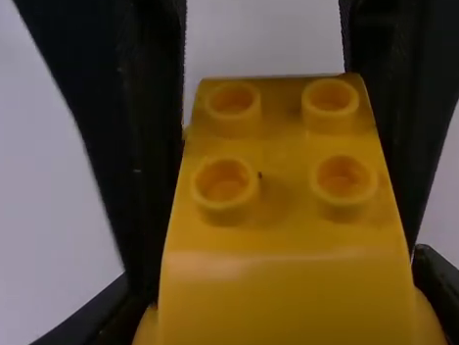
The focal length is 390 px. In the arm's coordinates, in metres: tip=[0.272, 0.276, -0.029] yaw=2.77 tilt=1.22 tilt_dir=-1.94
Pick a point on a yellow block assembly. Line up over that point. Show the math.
Yellow block assembly: pixel (287, 259)
Going straight down, the gripper lands at: (289, 269)
Gap right in the picture ≈ 0.000 m
Gap up in the picture ≈ -0.019 m (measured parallel to the ground, though from here the point appears above the landing spot)
Picture right, in the arm's axes = (cos(yaw), sin(yaw)) = (cos(2.77), sin(2.77)) = (-0.932, 0.363)
Picture up, in the arm's axes = (-sin(yaw), cos(yaw)) = (-0.363, -0.932)
Move = gap right × picture right + gap up × picture up = 0.000 × (-0.932, 0.363) + (-0.019) × (-0.363, -0.932) = (0.007, 0.018) m
Target = tip + move = (0.272, 0.276) + (0.007, 0.018) = (0.279, 0.294) m
Length of the move = √(0.007² + 0.018²) = 0.019 m
Lined up to begin with (within 0.02 m)? 0.019 < 0.02, so yes
